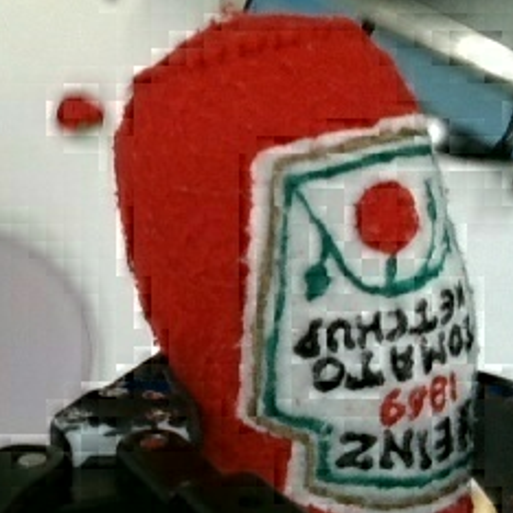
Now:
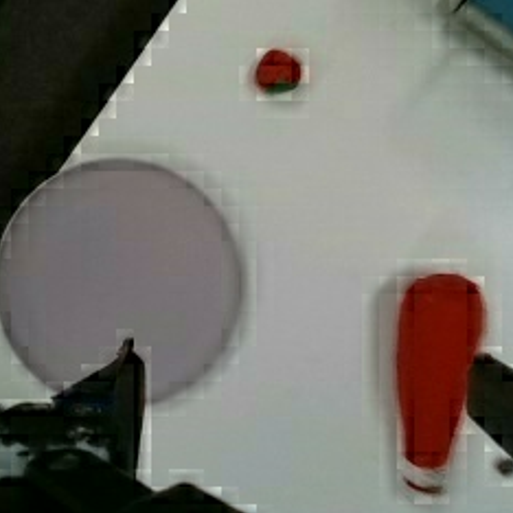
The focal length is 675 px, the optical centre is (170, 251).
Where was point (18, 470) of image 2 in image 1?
on the gripper
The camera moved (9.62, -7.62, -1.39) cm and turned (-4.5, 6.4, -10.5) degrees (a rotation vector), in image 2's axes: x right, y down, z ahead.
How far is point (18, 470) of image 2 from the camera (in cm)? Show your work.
Match in image 1: it moves with the camera, so can't triangulate
Depth ≈ 10.4 cm
